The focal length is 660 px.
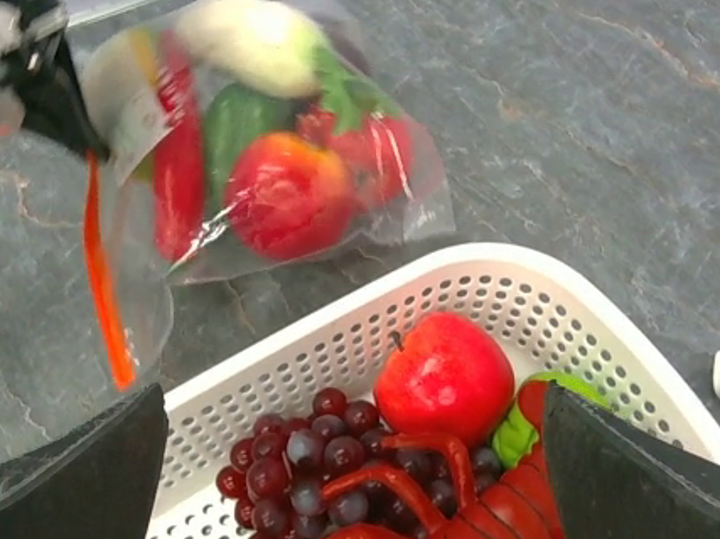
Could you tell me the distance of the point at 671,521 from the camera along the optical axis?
8.6cm

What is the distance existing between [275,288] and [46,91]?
0.191 metres

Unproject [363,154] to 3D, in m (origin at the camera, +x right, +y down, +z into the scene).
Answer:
(0.002, -0.065, 0.379)

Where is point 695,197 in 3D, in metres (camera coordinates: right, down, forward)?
(0.248, -0.053, 0.489)

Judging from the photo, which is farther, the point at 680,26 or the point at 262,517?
the point at 680,26

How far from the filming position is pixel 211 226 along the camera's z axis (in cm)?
37.3

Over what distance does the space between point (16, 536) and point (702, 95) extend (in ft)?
1.913

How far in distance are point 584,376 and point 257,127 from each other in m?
0.238

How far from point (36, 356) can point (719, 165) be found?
515 millimetres

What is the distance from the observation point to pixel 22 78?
299 mm

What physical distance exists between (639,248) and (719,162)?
105 millimetres

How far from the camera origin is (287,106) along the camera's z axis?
389 millimetres

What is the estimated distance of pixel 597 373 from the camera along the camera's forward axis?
0.369 metres

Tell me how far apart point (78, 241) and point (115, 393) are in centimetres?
12.7

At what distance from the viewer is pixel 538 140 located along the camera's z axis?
1.706 ft

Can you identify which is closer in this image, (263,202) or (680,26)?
(263,202)

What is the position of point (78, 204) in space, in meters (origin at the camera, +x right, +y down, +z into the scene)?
(-0.215, -0.049, 0.506)

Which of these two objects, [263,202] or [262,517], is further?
[263,202]

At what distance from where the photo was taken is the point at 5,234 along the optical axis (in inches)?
19.48

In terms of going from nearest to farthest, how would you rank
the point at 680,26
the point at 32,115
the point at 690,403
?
the point at 690,403, the point at 32,115, the point at 680,26

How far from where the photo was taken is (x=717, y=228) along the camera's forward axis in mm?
475

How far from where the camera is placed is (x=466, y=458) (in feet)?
1.004

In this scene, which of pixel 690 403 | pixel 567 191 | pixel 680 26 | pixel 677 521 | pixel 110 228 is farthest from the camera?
pixel 680 26
